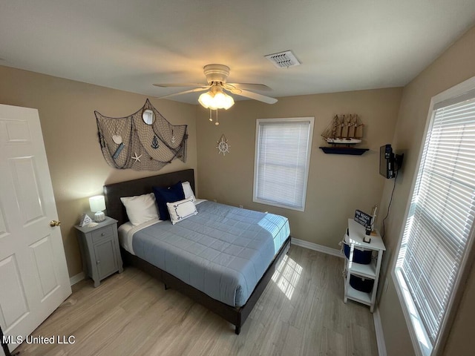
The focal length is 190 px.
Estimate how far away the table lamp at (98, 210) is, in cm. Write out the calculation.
Edges: (95, 195), (99, 222)
Actual size: about 34.1 cm
Apparent size = sqrt((99 - 95)^2 + (222 - 195)^2) = 27 px
Depth = focal length * actual size / apparent size = 190 * 34.1 / 27 = 240.0 cm
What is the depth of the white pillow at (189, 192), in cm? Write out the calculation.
Edges: (187, 181), (194, 201)
Actual size: about 39.1 cm
Apparent size = sqrt((194 - 187)^2 + (201 - 181)^2) = 21 px
Depth = focal length * actual size / apparent size = 190 * 39.1 / 21 = 353.8 cm
